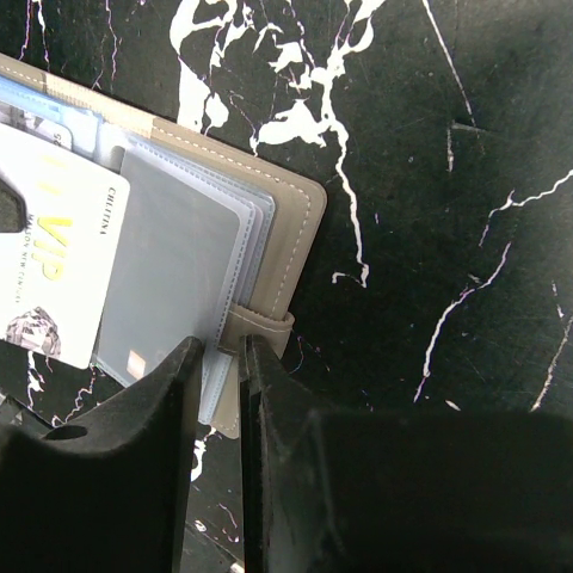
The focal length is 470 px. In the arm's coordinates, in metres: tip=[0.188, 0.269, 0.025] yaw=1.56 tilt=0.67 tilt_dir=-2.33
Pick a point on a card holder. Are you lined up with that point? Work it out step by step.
Card holder: pixel (299, 197)
Going straight down, the gripper lands at: (220, 343)
Offset right in the image ≈ 0.019 m
Offset up in the image ≈ 0.047 m
Image right, in the arm's axes = (cos(yaw), sin(yaw)) = (cos(1.56), sin(1.56)) = (0.011, 1.000)
Image up, in the arm's axes = (-sin(yaw), cos(yaw)) = (-1.000, 0.011)
Move = offset right · image right + offset up · image up = 0.019 · (0.011, 1.000) + 0.047 · (-1.000, 0.011) = (-0.047, 0.020) m
Goal = tip + move = (0.188, 0.269) + (-0.047, 0.020) = (0.141, 0.289) m
Length of the move = √((-0.047)² + 0.020²) = 0.051 m
Lined up (within 0.02 m)? 0.051 ≥ 0.02, so no
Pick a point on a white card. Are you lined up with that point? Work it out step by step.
White card: pixel (34, 285)
Going straight down, the gripper lands at: (220, 343)
Offset right in the image ≈ -0.079 m
Offset up in the image ≈ 0.004 m
Image right, in the arm's axes = (cos(yaw), sin(yaw)) = (cos(1.56), sin(1.56)) = (0.011, 1.000)
Image up, in the arm's axes = (-sin(yaw), cos(yaw)) = (-1.000, 0.011)
Move = offset right · image right + offset up · image up = -0.079 · (0.011, 1.000) + 0.004 · (-1.000, 0.011) = (-0.005, -0.079) m
Goal = tip + move = (0.188, 0.269) + (-0.005, -0.079) = (0.183, 0.190) m
Length of the move = √((-0.005)² + (-0.079)²) = 0.079 m
Lined up (within 0.02 m)? 0.079 ≥ 0.02, so no
